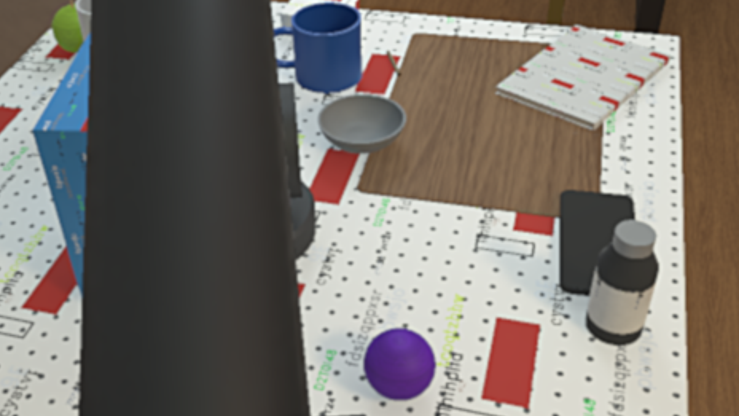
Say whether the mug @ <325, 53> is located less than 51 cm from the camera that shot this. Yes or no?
No.

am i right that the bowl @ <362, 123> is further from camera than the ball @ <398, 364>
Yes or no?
Yes.

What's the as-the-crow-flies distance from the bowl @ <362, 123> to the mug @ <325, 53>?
About 9.7 cm.

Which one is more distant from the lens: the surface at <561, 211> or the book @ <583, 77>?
The book @ <583, 77>.

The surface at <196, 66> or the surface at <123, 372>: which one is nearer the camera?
The surface at <123, 372>.

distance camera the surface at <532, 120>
About 101.8 cm.

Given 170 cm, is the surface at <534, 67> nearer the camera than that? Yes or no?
Yes.

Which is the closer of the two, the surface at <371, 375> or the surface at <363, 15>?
The surface at <371, 375>.

